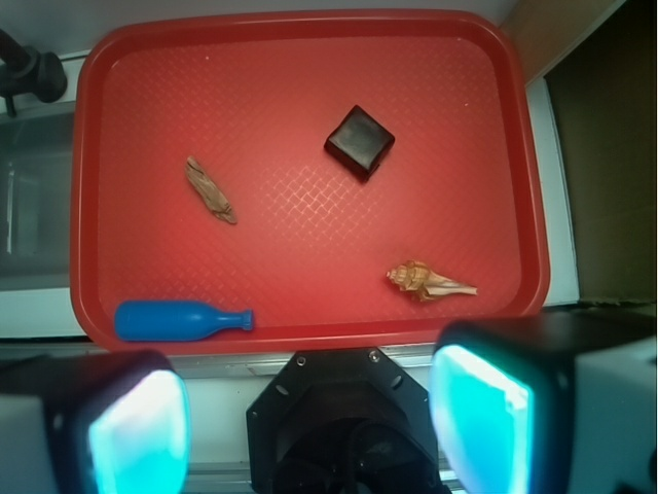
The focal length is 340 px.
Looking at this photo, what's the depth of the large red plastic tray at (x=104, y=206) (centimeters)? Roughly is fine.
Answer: 31 cm
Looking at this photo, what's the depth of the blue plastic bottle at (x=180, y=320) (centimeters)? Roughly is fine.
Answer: 28 cm
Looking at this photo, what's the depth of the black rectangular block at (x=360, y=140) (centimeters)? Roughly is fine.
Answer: 30 cm
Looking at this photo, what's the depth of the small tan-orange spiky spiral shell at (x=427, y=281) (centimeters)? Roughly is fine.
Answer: 29 cm
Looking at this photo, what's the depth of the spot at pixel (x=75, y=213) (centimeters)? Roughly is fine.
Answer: 29 cm
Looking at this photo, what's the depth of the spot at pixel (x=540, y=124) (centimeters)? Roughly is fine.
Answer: 32 cm
